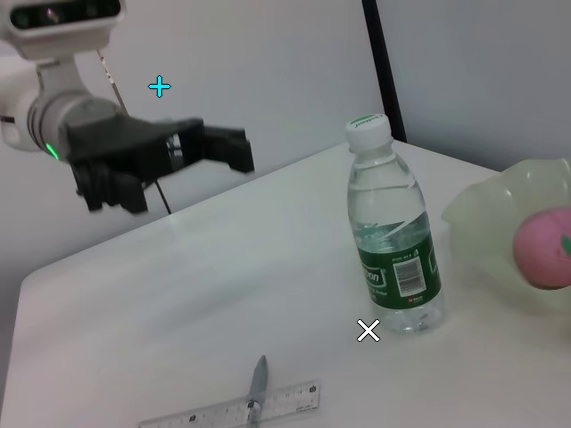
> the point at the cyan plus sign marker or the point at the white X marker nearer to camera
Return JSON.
{"answer": "point at the white X marker"}
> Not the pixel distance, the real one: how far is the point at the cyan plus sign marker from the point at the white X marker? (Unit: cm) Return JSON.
{"answer_cm": 49.8}
